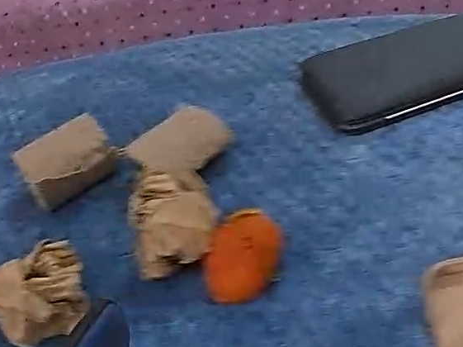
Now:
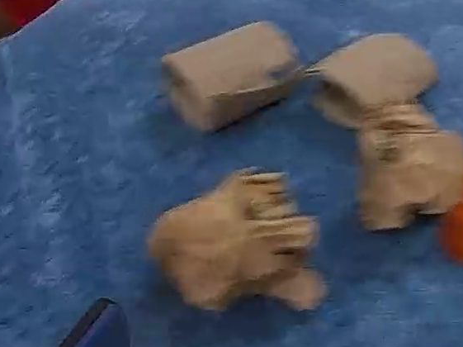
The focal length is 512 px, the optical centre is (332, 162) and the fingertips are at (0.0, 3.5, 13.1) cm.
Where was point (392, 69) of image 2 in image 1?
[192, 138]
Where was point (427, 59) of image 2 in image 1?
[224, 124]
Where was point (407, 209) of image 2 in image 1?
[164, 261]
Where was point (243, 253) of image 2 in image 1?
[27, 303]
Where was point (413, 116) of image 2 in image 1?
[166, 183]
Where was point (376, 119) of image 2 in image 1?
[140, 189]
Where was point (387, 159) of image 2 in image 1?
[141, 221]
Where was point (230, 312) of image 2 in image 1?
out of view
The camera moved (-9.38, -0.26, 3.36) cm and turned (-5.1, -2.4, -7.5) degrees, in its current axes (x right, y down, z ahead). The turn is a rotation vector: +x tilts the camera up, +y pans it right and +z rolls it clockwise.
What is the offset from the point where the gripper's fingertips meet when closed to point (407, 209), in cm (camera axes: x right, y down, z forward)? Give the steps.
In image 1: (164, 261)
Lens distortion: noticeable, but triangulation still works here
Corrected for the turn = (164, 261) rotated by (5.1, 2.4, 7.5) degrees = (181, 193)
Disparity in x = 181 - 407 = -226 px
Pixels from centre = 181 - 332 = -151 px
Depth = (focal length * move right - pixels from centre * move ahead) / disparity = (512 * (-9.38) - (-151) * 3.36) / (-226) = (-4802.56 - (-507.36)) / (-226) = -4295.2 / (-226) = 19.0 cm
Right of the camera = (x - centre x) * depth / focal length = (407 - 332) * 19.0 / 512 = 2.8 cm
Down from the camera = (y - centre y) * depth / focal length = (209 - 162) * 19.0 / 512 = 1.7 cm
Offset = (right, down, depth) - fingertips = (2.8, 1.7, 19.0) - (0.0, 3.5, 13.1) = (2.8, -1.8, 5.9) cm
Between the fingers? no
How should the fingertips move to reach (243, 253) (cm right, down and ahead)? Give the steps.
In image 1: (27, 303)
Lens distortion: too large to triangulate
Depth ≈ 14.8 cm
Right of the camera = (x - centre x) * depth / focal length = (243 - 332) * 14.8 / 512 = -2.6 cm
Down from the camera = (y - centre y) * depth / focal length = (253 - 162) * 14.8 / 512 = 2.6 cm
Offset = (right, down, depth) - fingertips = (-2.6, 2.6, 14.8) - (0.0, 3.5, 13.1) = (-2.6, -0.9, 1.7) cm
Between the fingers? no
